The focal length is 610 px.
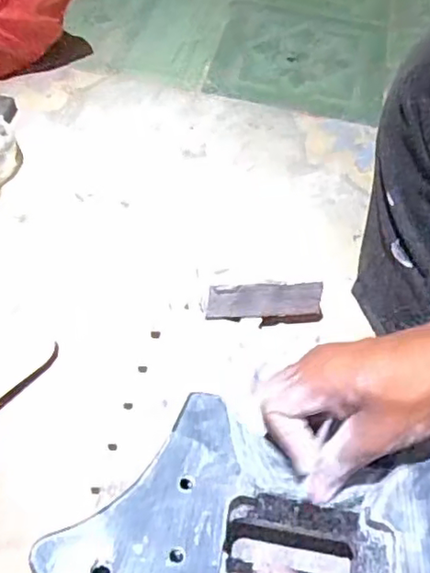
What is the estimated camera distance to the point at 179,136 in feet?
3.886

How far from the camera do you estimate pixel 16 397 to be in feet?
1.444

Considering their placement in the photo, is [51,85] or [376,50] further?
[376,50]

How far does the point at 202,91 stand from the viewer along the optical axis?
4.194ft

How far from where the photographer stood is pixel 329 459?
1.233 ft

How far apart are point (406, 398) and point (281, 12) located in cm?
131.3

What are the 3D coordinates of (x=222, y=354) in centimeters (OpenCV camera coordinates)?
(0.6, 5.0, 46.3)

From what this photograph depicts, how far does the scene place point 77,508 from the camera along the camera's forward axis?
0.403 meters

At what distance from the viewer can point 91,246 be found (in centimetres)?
103.2

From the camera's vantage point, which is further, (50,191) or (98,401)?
(50,191)

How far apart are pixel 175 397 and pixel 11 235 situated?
0.667m

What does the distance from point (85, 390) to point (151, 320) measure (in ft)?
0.237

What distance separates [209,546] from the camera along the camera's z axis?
353 mm

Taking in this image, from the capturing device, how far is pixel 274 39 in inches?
54.96

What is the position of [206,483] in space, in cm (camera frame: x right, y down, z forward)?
(-0.5, 11.5, 37.1)

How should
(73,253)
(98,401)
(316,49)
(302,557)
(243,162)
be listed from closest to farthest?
(302,557)
(98,401)
(73,253)
(243,162)
(316,49)

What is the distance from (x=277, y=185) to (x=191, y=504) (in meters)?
0.861

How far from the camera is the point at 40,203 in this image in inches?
41.61

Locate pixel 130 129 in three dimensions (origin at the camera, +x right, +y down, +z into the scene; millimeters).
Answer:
(-164, -305, 1166)

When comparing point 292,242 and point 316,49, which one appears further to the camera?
point 316,49

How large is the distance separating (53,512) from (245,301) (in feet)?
0.634

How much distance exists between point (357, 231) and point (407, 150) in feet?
2.166

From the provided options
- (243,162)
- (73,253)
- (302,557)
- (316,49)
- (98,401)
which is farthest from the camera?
(316,49)
